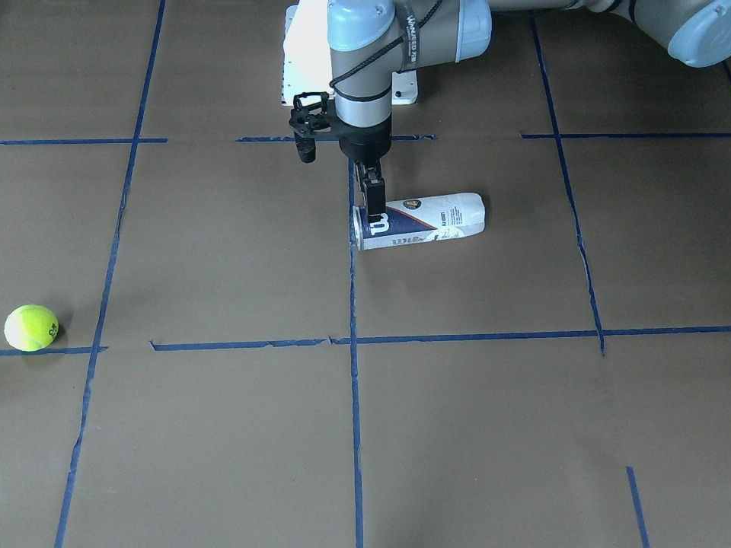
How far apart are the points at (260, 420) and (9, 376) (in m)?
0.382
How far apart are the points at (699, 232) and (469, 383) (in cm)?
51.9
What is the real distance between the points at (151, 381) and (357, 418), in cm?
31.8
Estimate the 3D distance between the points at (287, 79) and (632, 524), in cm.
95.7
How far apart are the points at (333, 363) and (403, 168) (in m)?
0.385
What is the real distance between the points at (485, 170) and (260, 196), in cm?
41.3
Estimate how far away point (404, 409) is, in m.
0.789
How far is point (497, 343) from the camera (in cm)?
84.4
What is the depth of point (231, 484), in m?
0.743
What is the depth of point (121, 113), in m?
0.996
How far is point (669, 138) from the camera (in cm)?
102.6
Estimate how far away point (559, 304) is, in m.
0.877
